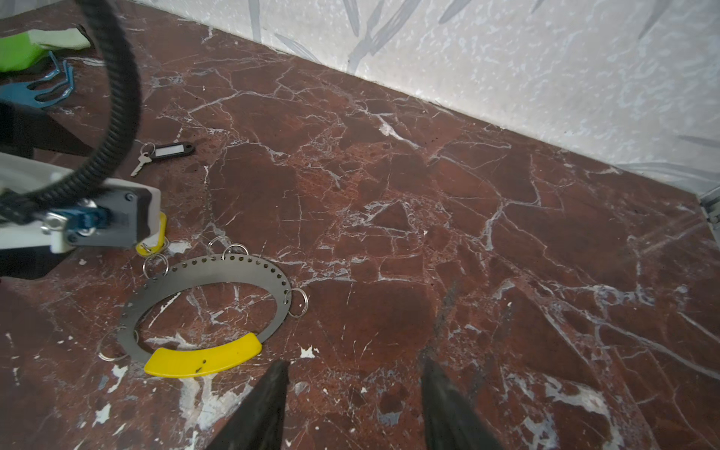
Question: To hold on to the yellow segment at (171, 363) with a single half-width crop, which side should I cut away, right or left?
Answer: right

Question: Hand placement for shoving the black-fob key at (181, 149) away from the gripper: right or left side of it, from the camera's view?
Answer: right

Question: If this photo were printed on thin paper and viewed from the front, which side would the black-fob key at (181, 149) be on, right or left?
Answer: left

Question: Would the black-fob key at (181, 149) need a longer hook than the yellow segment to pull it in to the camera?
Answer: yes

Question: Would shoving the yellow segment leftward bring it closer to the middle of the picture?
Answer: no

